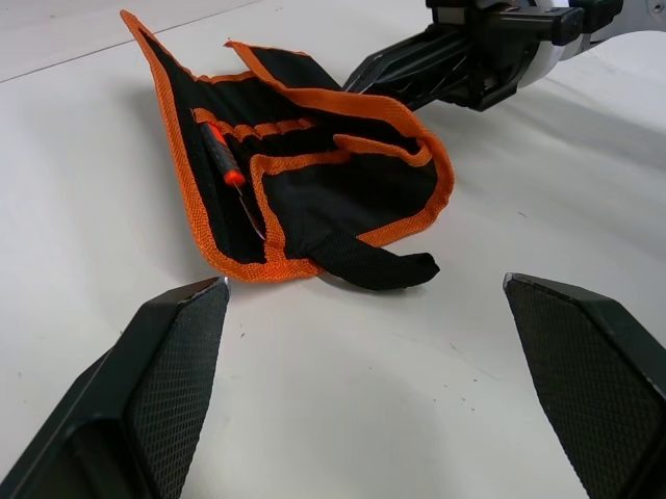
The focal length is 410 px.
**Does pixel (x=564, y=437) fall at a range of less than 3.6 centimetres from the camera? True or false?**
false

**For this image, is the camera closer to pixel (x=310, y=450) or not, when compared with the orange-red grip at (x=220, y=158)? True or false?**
true

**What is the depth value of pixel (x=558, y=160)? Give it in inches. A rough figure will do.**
11 inches

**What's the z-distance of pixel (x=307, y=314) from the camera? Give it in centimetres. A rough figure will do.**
17 centimetres

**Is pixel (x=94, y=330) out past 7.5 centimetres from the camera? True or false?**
true

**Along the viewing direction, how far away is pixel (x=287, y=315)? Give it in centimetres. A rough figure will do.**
17 centimetres

